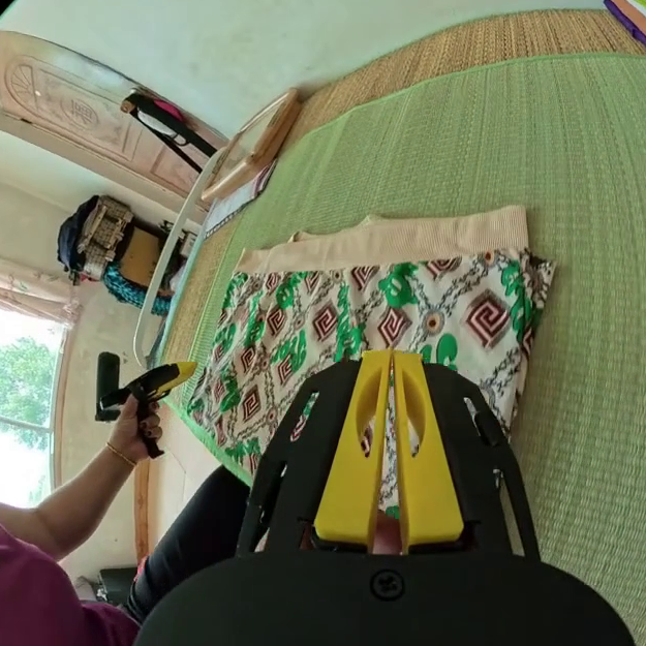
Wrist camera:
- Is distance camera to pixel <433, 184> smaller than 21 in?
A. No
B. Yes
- B
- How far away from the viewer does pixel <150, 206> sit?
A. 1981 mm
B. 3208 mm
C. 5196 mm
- A
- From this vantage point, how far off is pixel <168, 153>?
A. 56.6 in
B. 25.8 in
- A
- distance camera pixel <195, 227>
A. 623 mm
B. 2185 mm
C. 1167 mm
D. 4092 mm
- B
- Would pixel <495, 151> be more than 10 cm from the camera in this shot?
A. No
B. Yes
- B
